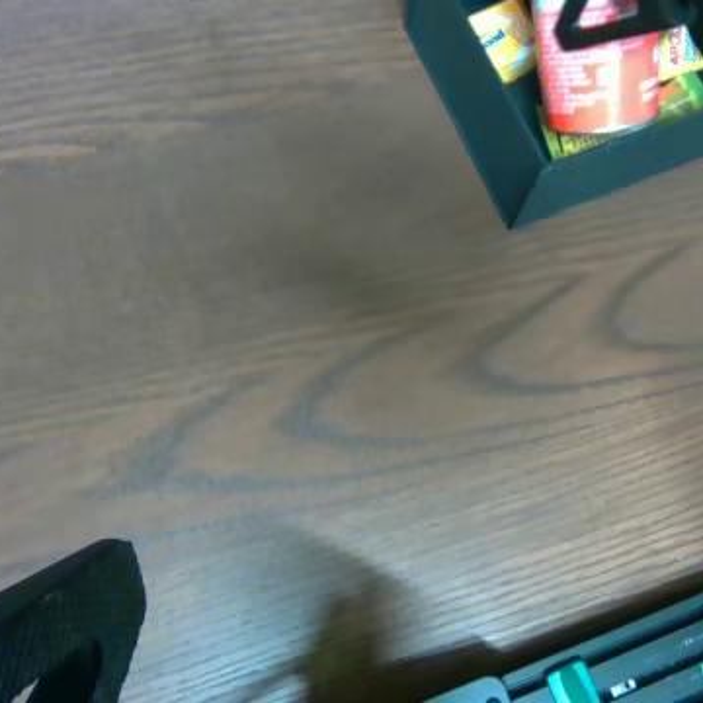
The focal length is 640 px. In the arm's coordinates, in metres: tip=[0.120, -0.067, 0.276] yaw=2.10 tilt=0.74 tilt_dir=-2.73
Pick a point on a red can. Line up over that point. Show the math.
Red can: pixel (600, 79)
Spot straight below the gripper: (376, 542)
Error right in the image ~ 0.121 m
Error up in the image ~ 0.260 m
Image right, in the arm's axes = (cos(yaw), sin(yaw)) = (cos(2.10), sin(2.10)) = (-0.505, 0.863)
Image up, in the arm's axes = (-sin(yaw), cos(yaw)) = (-0.863, -0.505)
Move = error right * image right + error up * image up = 0.121 * (-0.505, 0.863) + 0.260 * (-0.863, -0.505) = (-0.285, -0.027) m
New position = tip + move = (0.120, -0.067) + (-0.285, -0.027) = (-0.165, -0.094) m
Length of the move = sqrt((-0.285)**2 + (-0.027)**2) = 0.286 m
Lined up before the move (within 0.02 m)? 0.286 >= 0.02, so no
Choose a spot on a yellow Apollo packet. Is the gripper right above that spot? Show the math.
Yellow Apollo packet: pixel (498, 32)
Spot straight below the gripper: (376, 542)
Error right in the image ~ 0.074 m
Error up in the image ~ 0.337 m
Image right, in the arm's axes = (cos(yaw), sin(yaw)) = (cos(2.10), sin(2.10)) = (-0.505, 0.863)
Image up, in the arm's axes = (-sin(yaw), cos(yaw)) = (-0.863, -0.505)
Move = error right * image right + error up * image up = 0.074 * (-0.505, 0.863) + 0.337 * (-0.863, -0.505) = (-0.328, -0.106) m
New position = tip + move = (0.120, -0.067) + (-0.328, -0.106) = (-0.208, -0.173) m
Length of the move = sqrt((-0.328)**2 + (-0.106)**2) = 0.345 m
Lined up (within 0.02 m)? 0.345 >= 0.02, so no
